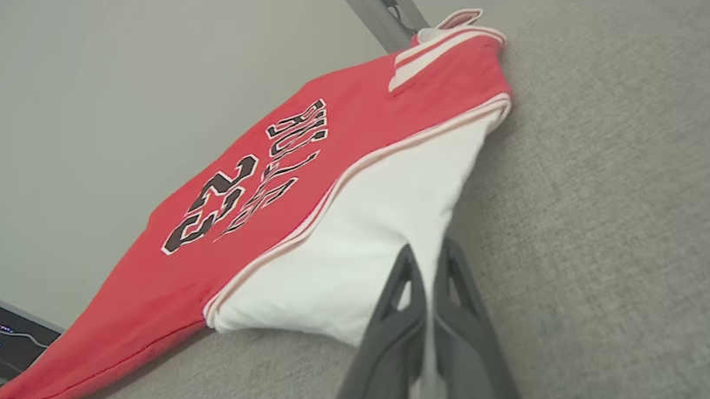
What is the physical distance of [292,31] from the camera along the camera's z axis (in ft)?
1.975

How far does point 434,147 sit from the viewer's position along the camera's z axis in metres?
0.158

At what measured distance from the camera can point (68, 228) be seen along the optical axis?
0.864m

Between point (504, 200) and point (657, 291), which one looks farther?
point (504, 200)

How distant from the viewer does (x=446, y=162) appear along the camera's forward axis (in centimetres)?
14.6

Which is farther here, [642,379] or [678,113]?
[678,113]

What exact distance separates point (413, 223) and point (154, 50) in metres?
0.624

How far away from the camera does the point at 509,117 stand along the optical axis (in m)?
0.167

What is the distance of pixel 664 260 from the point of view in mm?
89

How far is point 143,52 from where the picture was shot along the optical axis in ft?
2.118

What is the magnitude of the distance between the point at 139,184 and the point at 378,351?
801mm

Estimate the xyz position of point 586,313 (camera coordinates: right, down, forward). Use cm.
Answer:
(5.5, 2.7, 9.5)

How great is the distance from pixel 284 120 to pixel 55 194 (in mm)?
695

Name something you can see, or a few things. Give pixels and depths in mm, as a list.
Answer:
- garment (276, 198): 223 mm
- white sleeve (389, 224): 138 mm

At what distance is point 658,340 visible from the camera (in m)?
0.081

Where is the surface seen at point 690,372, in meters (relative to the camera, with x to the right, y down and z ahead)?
(0.065, 0.034, 0.073)

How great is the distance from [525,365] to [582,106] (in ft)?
0.307

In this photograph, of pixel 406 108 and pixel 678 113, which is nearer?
pixel 678 113
